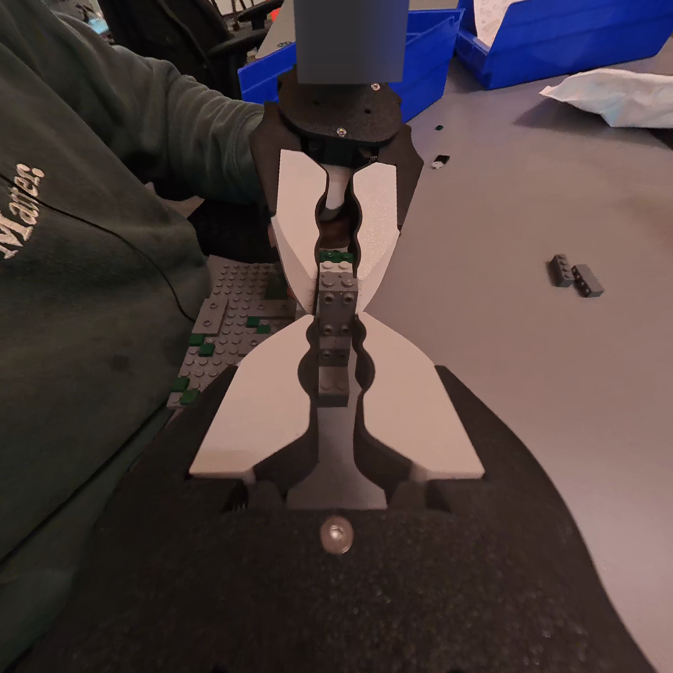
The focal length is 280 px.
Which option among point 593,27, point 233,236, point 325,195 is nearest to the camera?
point 325,195

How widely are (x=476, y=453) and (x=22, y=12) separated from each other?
42.0cm

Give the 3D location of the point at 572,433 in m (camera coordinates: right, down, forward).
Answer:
(0.156, 0.064, 0.186)

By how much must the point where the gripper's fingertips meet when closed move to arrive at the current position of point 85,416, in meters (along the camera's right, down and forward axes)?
(-0.162, 0.060, 0.037)

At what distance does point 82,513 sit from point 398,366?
234mm

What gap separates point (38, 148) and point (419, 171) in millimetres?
258

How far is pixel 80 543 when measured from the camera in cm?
18.4

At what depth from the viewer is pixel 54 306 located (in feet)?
0.597

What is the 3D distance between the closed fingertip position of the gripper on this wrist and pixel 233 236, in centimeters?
25.2

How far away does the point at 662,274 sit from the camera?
24.1 cm

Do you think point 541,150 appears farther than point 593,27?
No

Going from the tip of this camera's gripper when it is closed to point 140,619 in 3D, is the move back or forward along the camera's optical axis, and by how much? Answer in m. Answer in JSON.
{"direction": "back", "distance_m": 0.104}

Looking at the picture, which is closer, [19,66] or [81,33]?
[19,66]

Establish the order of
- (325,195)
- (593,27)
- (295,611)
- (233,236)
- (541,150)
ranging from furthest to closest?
(593,27) > (541,150) > (233,236) > (325,195) > (295,611)

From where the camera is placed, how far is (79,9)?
370.5 centimetres

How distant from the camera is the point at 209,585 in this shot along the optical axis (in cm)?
4.4

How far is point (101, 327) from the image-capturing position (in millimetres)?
200

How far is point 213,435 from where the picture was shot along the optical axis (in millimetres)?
71

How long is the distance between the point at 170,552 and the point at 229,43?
129.2 cm

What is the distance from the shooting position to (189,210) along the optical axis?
41.4 cm

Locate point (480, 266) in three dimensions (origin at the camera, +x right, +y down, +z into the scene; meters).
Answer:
(0.141, -0.069, 0.277)

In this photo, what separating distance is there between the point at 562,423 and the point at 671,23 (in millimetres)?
683

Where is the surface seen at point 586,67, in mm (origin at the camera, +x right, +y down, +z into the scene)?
(417, -448, 470)

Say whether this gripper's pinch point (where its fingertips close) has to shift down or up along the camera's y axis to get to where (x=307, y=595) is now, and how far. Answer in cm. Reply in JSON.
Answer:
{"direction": "down", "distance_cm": 4.8}

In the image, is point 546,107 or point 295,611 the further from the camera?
point 546,107

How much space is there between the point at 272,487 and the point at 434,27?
58.1cm

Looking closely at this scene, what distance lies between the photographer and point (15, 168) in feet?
0.588
